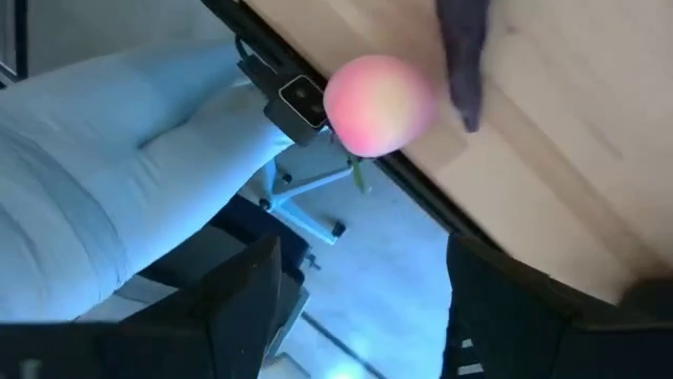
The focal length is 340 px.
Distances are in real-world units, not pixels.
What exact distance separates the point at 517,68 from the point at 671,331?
226mm

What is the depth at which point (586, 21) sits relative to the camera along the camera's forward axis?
0.664 feet

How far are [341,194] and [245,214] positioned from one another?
506 mm

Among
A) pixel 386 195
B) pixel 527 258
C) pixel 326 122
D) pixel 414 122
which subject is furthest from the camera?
pixel 386 195

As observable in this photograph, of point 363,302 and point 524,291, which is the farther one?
point 363,302

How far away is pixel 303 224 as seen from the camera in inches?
57.97

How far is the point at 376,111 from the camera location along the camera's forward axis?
0.737ft

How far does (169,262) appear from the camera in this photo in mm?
1100

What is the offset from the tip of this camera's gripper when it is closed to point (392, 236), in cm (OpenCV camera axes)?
(22.2, 17.1, 128.3)

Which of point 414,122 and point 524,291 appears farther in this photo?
point 414,122

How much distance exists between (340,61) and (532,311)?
0.250 metres

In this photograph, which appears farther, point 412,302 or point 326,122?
point 412,302

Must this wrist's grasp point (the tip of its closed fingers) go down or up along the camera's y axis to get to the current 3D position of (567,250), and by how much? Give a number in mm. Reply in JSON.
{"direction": "down", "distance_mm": 33}

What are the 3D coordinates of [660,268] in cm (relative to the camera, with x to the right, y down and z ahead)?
(25.7, 6.2, 26.6)

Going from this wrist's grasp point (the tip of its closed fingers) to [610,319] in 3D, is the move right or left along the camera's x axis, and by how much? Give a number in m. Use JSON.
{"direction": "right", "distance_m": 0.036}

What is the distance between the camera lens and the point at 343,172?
1254mm

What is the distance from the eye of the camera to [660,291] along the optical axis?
11.39 inches

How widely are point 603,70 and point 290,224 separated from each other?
56.16 inches

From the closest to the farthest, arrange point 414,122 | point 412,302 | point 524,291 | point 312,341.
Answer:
point 524,291
point 414,122
point 412,302
point 312,341

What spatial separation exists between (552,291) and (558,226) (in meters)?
0.256

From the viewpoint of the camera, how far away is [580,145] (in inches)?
9.46

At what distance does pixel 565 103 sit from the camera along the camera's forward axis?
23.0 cm

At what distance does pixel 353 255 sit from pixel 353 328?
0.564 meters

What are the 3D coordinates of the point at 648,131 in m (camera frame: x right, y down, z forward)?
(0.204, -0.038, 0.219)

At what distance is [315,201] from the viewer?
4.755 ft

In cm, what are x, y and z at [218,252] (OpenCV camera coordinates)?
(-33.3, 17.6, 96.1)

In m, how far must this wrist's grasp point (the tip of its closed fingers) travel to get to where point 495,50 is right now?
0.193
